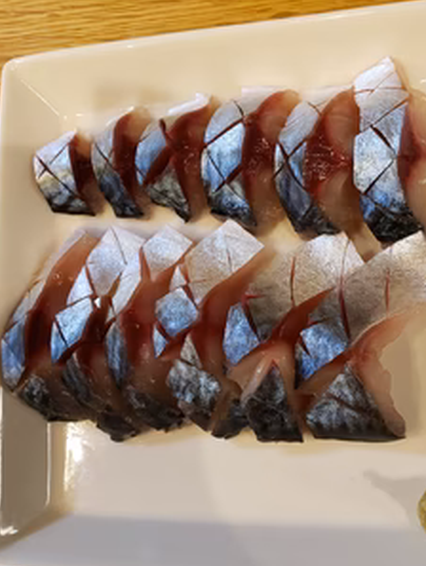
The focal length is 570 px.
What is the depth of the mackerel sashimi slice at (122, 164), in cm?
26.2
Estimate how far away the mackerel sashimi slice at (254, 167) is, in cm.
24.8
